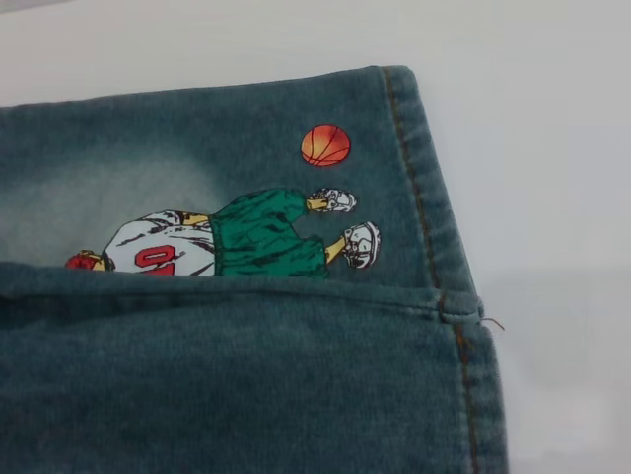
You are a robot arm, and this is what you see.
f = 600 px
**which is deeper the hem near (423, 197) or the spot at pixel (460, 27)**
spot at pixel (460, 27)

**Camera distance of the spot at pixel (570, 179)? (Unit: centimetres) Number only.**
30.7

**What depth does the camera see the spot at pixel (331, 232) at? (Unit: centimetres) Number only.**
30.9

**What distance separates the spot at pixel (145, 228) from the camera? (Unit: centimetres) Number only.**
32.7

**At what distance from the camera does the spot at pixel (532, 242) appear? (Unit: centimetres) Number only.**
29.3

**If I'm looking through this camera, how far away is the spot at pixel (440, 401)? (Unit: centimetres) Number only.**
25.7

